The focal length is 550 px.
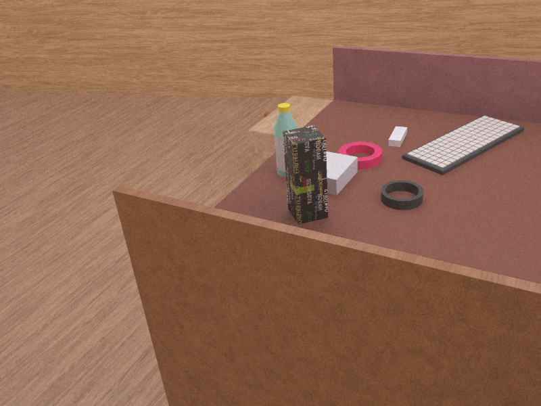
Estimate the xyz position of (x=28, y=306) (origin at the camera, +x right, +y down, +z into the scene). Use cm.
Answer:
(-104.9, 44.6, 236.9)

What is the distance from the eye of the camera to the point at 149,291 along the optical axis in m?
1.121

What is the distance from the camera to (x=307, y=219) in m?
1.220

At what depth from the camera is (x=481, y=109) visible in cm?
165.6

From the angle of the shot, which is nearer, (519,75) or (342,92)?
(519,75)

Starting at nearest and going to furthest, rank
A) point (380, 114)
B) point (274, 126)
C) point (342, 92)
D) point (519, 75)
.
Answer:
point (274, 126), point (519, 75), point (380, 114), point (342, 92)

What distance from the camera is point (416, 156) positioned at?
55.78 inches

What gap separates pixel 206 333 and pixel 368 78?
1.056 m

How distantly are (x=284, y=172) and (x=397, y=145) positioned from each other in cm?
34.0

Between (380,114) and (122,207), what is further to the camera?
(380,114)

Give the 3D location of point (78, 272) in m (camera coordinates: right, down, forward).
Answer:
(-0.893, 0.323, 2.548)

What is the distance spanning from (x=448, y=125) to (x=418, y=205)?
0.466 meters

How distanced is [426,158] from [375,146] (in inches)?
5.46

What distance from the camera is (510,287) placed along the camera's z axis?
27.95 inches

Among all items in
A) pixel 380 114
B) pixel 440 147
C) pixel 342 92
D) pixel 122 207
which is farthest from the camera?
pixel 342 92

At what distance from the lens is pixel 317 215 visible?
122.3 centimetres

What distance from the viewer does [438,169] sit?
4.460ft

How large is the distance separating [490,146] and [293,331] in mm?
819

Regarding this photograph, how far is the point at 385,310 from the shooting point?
0.833 m

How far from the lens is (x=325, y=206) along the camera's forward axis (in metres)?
1.217

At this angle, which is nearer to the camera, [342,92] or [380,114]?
[380,114]

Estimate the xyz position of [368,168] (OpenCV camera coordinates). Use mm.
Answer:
(253, -88, 1417)

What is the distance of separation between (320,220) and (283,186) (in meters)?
0.185
